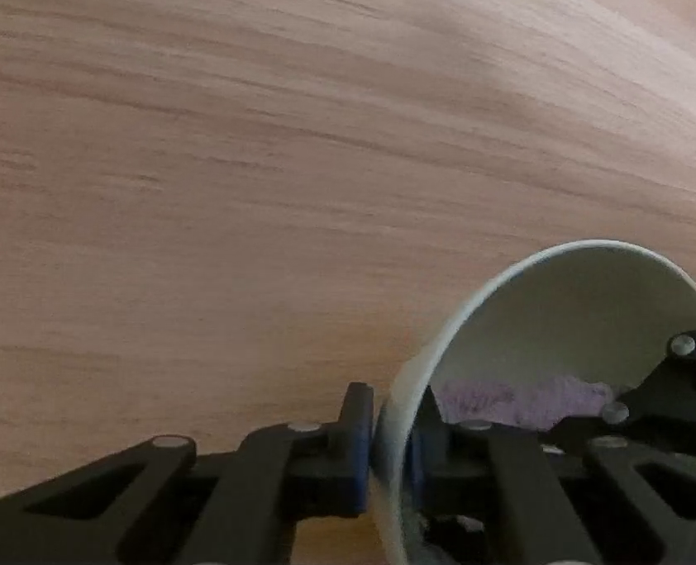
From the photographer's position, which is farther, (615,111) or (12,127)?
(615,111)

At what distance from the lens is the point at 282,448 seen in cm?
9.7

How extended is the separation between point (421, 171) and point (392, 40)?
0.168 feet

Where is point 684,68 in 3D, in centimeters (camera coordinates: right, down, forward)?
(19.9, -12.5, 31.5)

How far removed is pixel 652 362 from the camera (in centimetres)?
17.3

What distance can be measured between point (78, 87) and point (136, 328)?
72 millimetres

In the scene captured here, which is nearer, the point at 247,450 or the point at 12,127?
the point at 247,450

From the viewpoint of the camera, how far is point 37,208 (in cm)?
15.5

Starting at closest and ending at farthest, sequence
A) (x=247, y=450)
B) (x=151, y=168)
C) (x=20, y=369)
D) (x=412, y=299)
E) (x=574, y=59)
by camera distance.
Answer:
(x=247, y=450) → (x=20, y=369) → (x=151, y=168) → (x=412, y=299) → (x=574, y=59)

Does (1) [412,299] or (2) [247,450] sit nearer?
(2) [247,450]

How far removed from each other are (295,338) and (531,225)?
0.107 meters

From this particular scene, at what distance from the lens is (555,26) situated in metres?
0.263

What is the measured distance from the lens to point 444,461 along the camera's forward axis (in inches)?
3.99

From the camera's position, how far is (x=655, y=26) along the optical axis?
308 millimetres

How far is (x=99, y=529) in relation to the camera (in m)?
0.068

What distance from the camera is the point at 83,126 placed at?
0.537ft

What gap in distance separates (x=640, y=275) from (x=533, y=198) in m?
0.084

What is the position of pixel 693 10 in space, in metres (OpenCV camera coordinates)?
(0.229, -0.178, 0.337)

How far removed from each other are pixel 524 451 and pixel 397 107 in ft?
0.491

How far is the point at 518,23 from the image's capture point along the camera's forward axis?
0.251 metres

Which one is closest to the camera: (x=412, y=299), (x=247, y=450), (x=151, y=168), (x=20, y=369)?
(x=247, y=450)

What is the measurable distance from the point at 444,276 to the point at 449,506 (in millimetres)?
121

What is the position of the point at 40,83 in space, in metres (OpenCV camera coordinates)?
(-0.091, -0.056, 0.159)
